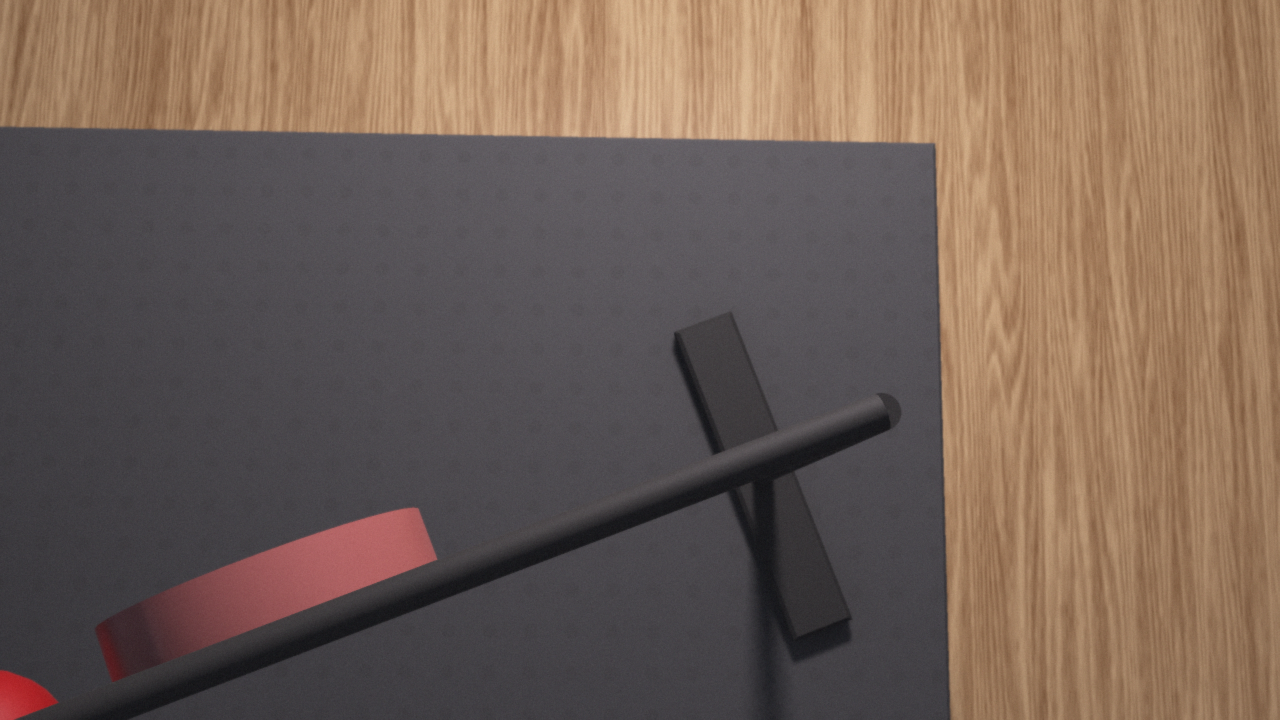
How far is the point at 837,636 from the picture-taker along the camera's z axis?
60.6 cm

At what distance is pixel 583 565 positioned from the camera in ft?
2.00

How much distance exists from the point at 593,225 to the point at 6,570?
33.0cm

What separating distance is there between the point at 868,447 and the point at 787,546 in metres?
0.07

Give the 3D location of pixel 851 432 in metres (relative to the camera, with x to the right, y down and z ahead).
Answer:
(0.056, 0.019, 0.333)

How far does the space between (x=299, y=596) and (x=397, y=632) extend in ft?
0.89

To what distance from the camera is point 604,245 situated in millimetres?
633

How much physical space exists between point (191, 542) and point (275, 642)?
311 mm

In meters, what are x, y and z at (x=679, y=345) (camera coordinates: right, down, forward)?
(0.020, -0.007, 0.617)

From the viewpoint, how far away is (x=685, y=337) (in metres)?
0.61

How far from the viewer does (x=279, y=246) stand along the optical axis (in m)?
0.63

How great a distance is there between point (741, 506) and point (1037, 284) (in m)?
0.77

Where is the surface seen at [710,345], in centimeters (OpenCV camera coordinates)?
(3.5, -0.7, 61.4)

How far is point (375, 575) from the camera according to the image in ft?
1.16

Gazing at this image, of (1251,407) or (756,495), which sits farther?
(1251,407)

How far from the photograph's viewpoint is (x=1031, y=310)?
4.150 feet

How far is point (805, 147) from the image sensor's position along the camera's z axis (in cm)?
64.3

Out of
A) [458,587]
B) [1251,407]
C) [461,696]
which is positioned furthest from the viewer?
[1251,407]

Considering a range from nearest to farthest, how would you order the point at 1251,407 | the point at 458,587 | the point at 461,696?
the point at 458,587 < the point at 461,696 < the point at 1251,407

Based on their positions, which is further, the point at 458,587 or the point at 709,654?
the point at 709,654

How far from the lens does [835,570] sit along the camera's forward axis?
2.004 ft

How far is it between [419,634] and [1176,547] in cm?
89.6

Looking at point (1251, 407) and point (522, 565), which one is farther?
point (1251, 407)
